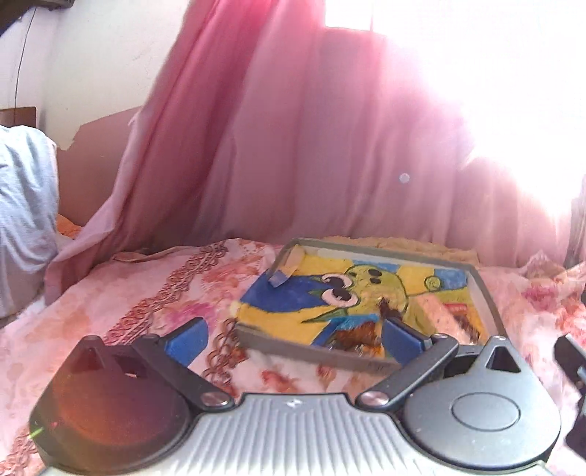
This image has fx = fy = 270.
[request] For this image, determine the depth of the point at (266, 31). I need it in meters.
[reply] Approximately 0.390 metres.
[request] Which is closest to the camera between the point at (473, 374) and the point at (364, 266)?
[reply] That's the point at (473, 374).
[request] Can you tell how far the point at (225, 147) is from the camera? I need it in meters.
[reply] That's 0.506 metres.
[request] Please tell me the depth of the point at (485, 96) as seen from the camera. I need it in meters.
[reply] The point at (485, 96) sits about 0.440 metres away.
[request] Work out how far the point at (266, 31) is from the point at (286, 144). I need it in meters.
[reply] Roughly 0.253 metres in a straight line.
